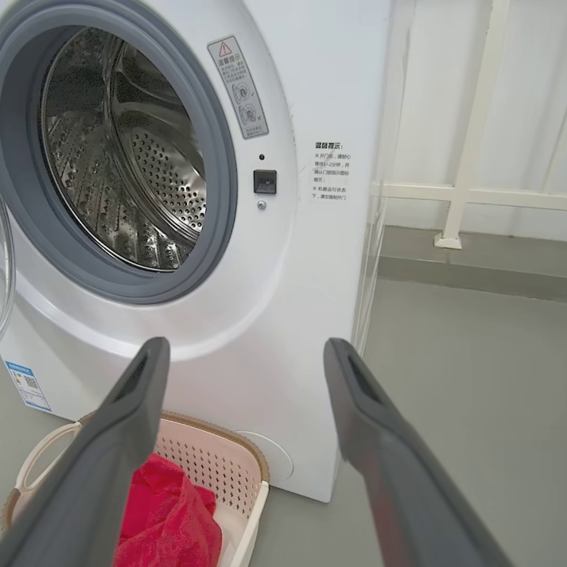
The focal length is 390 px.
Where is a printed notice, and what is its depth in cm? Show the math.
Pixel: (332, 160)
Endpoints: (328, 201), (333, 142)
Span in pixels = sqrt((333 - 328)**2 + (201 - 142)**2) = 59 px
Actual span ~ 4.7 cm
Distance = focal length * actual span / span in pixels = 390 * 4.7 / 59 = 31.1 cm
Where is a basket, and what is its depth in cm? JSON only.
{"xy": [222, 460], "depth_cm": 50.8}
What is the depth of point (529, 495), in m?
0.530
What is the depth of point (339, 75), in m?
0.281
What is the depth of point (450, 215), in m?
1.032
